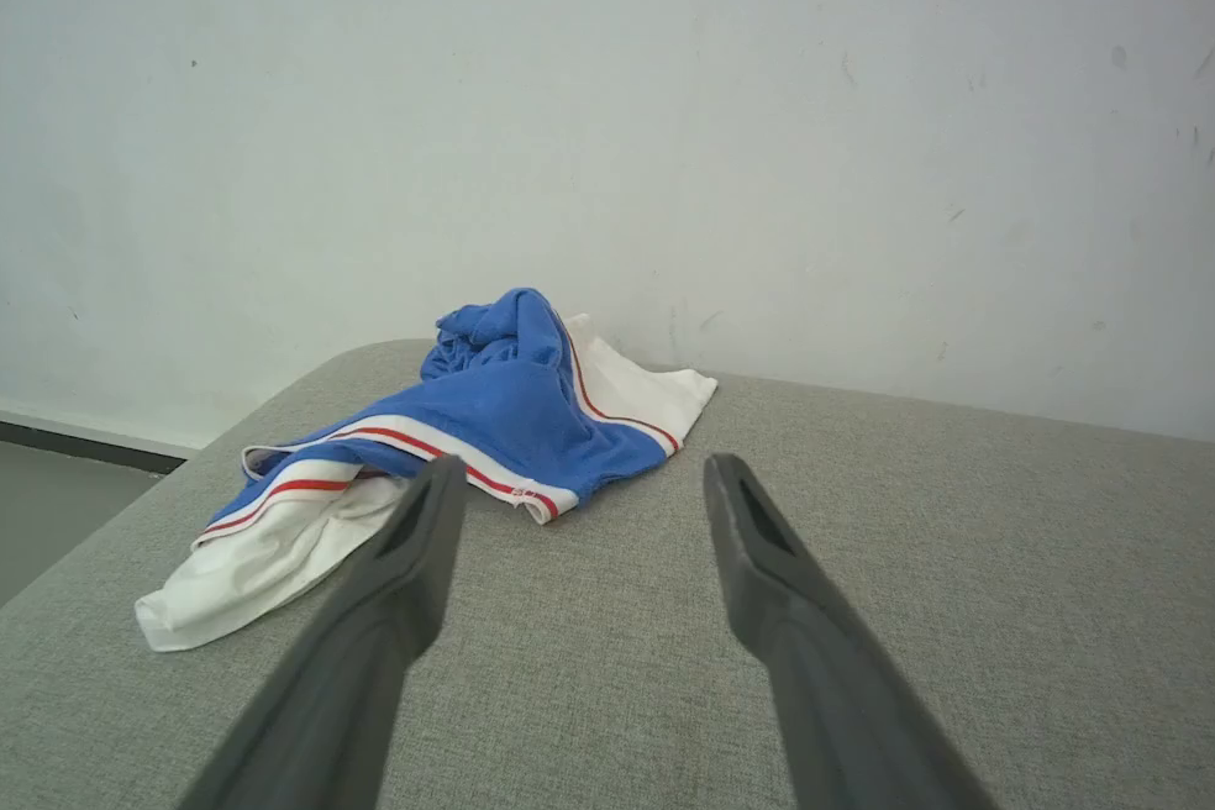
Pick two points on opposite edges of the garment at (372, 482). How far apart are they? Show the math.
Real size ≈ 34.2 cm
Edge pixels: (136, 605), (620, 355)
Size in the image = sqrt((620 - 136)^2 + (605 - 355)^2) = 545 px
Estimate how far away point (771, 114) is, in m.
0.527
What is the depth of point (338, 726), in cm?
6.1
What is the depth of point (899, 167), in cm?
52.5
